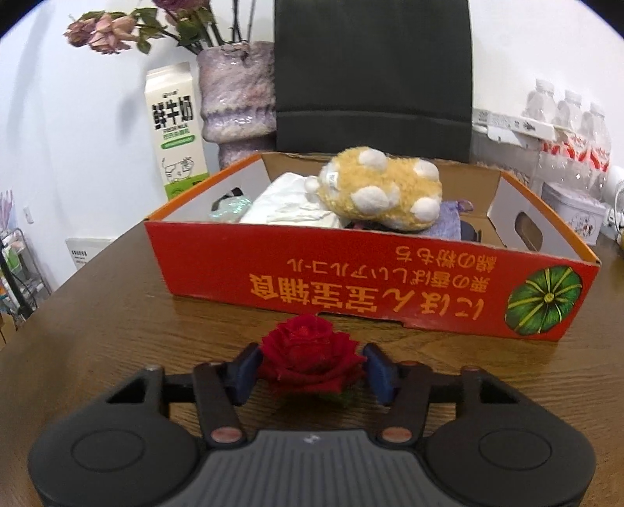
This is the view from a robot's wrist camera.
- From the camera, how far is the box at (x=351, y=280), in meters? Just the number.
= 0.171
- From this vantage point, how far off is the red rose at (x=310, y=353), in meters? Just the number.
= 0.128
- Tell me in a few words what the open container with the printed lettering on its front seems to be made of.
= Printed cardboard
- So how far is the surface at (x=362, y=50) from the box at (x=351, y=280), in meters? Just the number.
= 0.297
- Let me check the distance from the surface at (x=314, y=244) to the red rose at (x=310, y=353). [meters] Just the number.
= 0.063
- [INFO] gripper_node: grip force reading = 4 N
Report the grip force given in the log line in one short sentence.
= The grip force reading is 4 N.
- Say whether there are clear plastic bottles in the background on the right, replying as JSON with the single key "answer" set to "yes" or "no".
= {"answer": "yes"}
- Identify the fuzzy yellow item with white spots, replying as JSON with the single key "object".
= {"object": "plush toy"}
